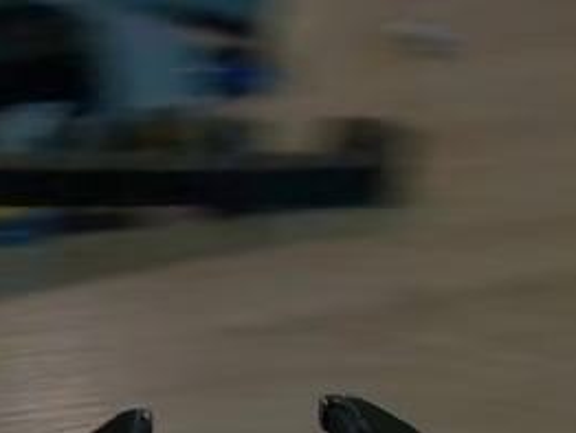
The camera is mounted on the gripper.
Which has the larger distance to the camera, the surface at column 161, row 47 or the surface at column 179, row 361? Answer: The surface at column 161, row 47.
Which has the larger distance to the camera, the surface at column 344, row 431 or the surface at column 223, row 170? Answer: The surface at column 223, row 170.
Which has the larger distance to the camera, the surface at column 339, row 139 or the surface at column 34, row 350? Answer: The surface at column 339, row 139.
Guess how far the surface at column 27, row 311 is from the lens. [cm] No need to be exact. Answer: 28 cm.
